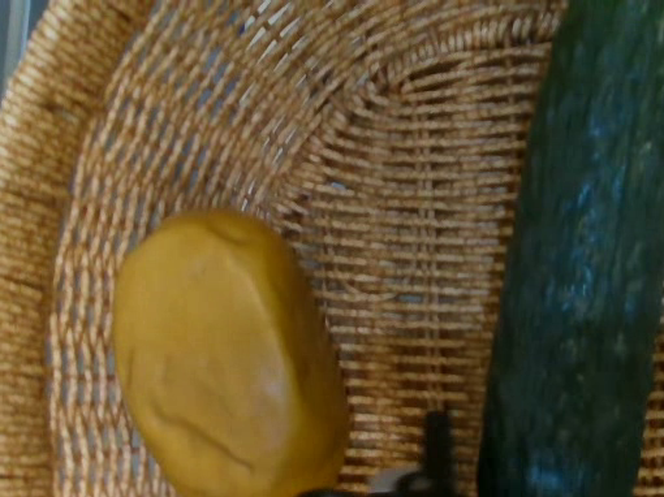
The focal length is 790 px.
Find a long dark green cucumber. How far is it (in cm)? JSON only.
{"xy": [617, 113], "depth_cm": 18.6}
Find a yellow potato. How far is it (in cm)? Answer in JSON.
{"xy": [227, 367], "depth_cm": 19.8}
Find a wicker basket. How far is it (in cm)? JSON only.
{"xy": [362, 124], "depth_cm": 24.4}
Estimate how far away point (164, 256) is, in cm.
20.4
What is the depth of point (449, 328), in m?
0.235
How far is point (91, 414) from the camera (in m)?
0.228
